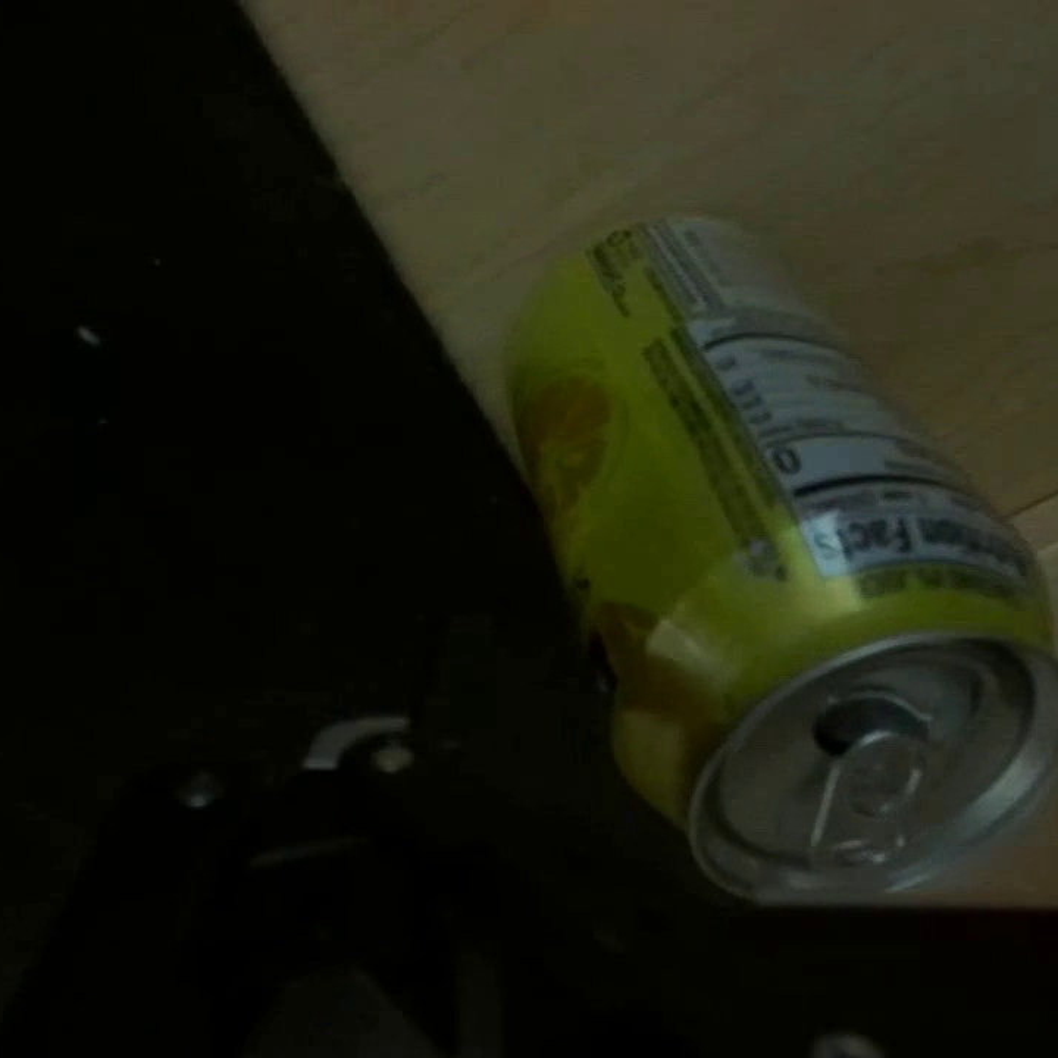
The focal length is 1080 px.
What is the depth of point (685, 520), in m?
0.148
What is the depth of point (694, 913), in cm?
8.5
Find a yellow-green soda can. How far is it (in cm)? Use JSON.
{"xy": [736, 484], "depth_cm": 14.6}
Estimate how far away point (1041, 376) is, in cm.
26.4
